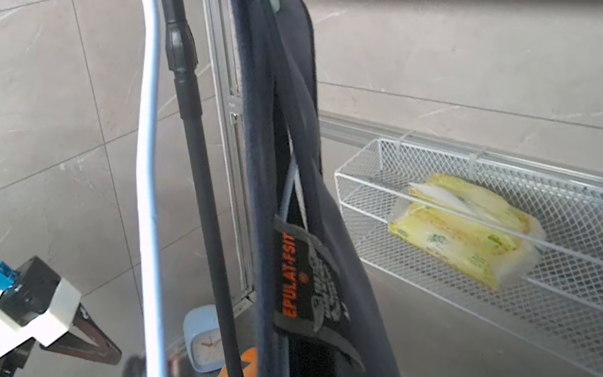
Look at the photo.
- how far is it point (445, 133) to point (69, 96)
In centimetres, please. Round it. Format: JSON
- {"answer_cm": 57}
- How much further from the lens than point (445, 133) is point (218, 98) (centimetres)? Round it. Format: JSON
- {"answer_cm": 24}
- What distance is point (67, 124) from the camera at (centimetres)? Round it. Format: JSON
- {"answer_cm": 70}
